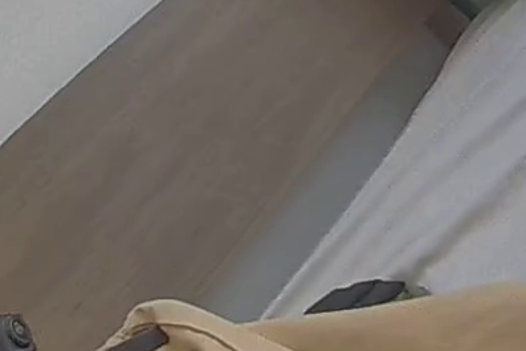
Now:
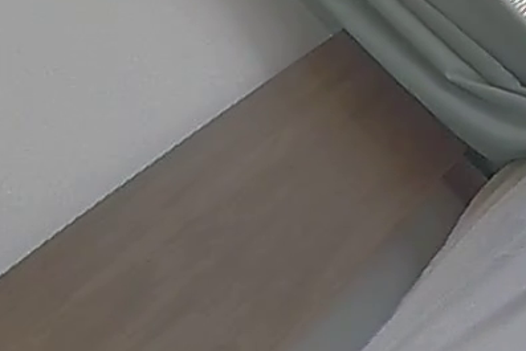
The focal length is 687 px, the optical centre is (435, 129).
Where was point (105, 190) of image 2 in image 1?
[82, 64]
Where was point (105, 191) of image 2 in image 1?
[82, 65]
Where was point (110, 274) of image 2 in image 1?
[95, 146]
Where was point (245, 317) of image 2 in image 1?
[237, 174]
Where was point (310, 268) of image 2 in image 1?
[298, 120]
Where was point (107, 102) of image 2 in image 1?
out of view
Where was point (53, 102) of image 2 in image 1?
out of view
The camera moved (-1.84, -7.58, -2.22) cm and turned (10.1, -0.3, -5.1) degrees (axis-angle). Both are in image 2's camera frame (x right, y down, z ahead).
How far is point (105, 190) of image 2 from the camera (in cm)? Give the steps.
In image 1: (82, 64)
Lens distortion: too large to triangulate
Estimated depth ≈ 112.7 cm
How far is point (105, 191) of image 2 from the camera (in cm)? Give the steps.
In image 1: (82, 65)
Lens distortion: too large to triangulate
Estimated depth ≈ 112.7 cm
